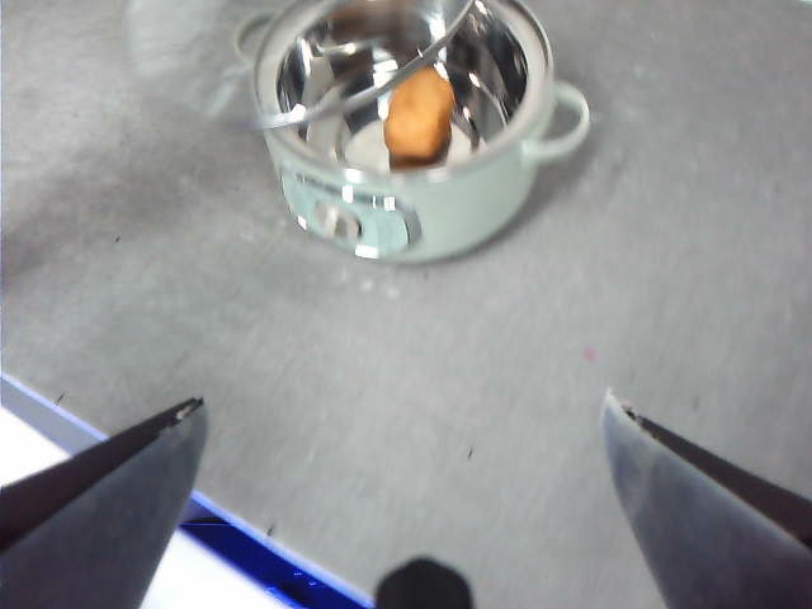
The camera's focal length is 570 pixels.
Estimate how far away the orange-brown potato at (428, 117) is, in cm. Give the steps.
Real size ≈ 5.0 cm
Edge pixels: (390, 112), (449, 121)
Apparent size = sqrt((449 - 390)^2 + (121 - 112)^2) = 60 px
Depth = focal length * real size / apparent size = 570 * 5.0 / 60 = 47.5 cm
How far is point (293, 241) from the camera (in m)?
0.55
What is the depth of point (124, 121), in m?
0.62
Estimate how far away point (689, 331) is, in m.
0.49
